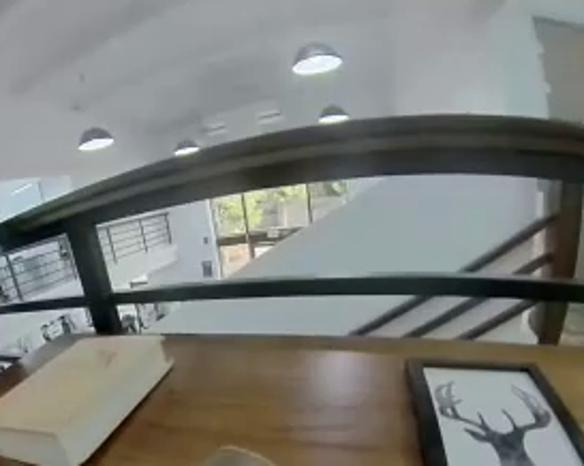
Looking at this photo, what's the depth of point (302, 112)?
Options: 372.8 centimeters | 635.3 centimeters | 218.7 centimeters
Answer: 635.3 centimeters
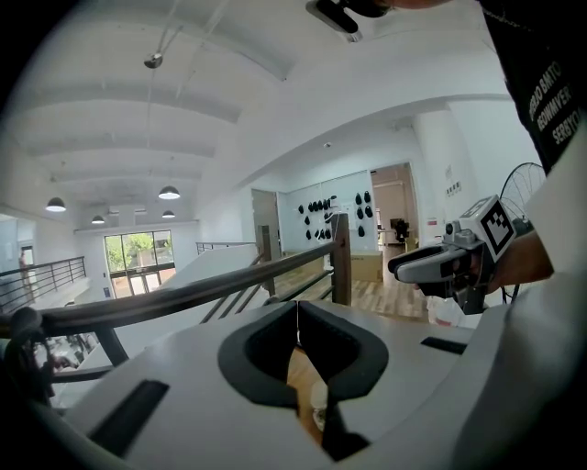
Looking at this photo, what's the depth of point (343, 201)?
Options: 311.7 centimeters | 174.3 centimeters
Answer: 311.7 centimeters
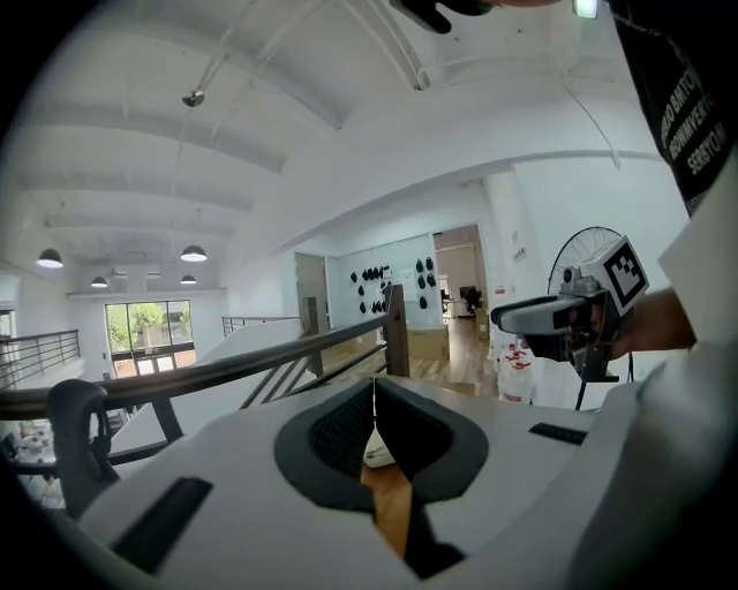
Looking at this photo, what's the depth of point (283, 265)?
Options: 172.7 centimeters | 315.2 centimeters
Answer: 315.2 centimeters
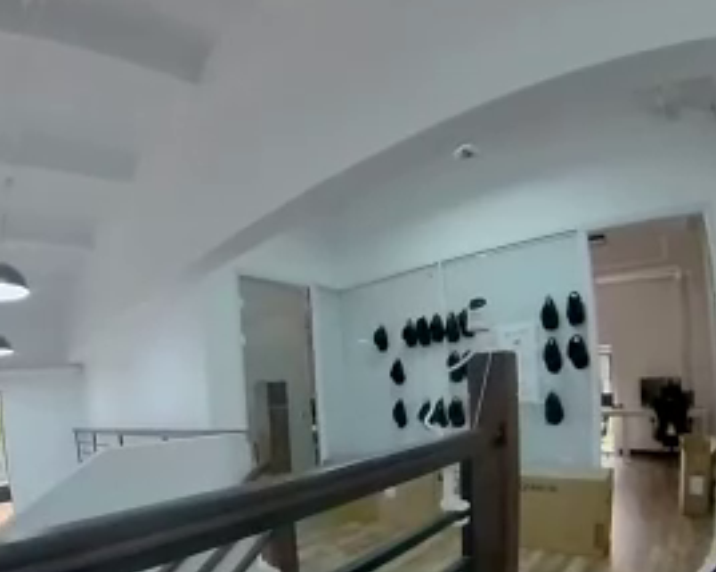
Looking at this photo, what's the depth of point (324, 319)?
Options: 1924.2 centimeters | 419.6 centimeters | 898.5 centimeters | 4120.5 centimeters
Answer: 419.6 centimeters
